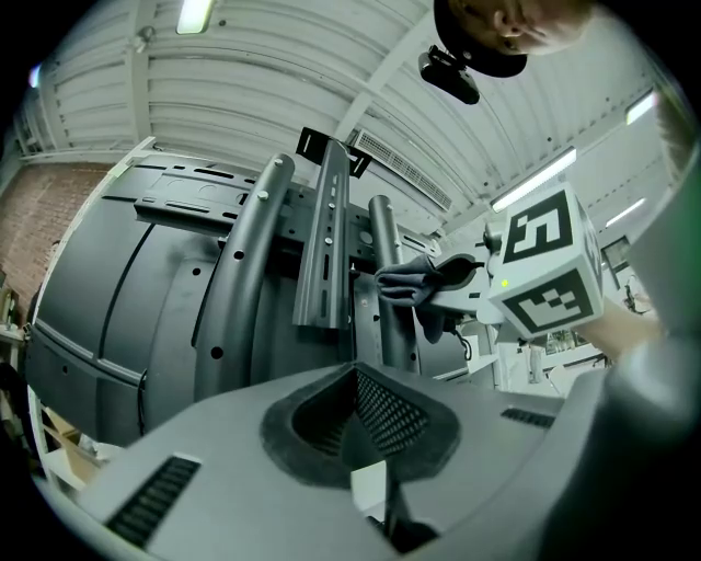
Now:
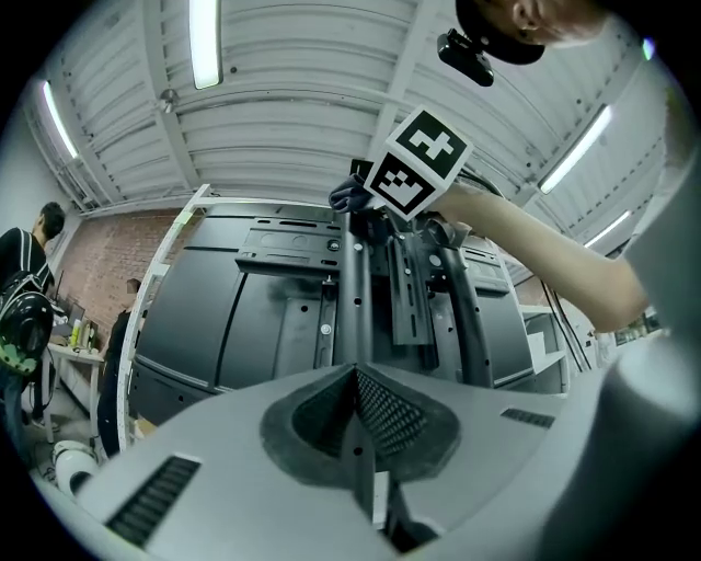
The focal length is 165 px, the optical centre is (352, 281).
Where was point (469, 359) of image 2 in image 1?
[391, 352]
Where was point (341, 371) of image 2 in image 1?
on the gripper
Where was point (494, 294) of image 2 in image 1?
hidden
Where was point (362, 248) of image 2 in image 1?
[268, 197]
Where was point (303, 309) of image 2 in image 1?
[195, 272]
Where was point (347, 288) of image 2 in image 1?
[234, 240]
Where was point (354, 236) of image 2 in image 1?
[265, 185]
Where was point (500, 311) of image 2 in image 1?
hidden
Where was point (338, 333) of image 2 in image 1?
[210, 296]
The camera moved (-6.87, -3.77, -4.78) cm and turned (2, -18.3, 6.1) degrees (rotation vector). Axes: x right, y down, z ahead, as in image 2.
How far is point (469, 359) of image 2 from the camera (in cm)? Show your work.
Same point in image 1: (391, 352)
Lens distortion: too large to triangulate
Depth by eye ≈ 22.4 cm
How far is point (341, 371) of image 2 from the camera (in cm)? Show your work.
Same point in image 1: it moves with the camera, so can't triangulate
Depth by eye ≈ 9.8 cm
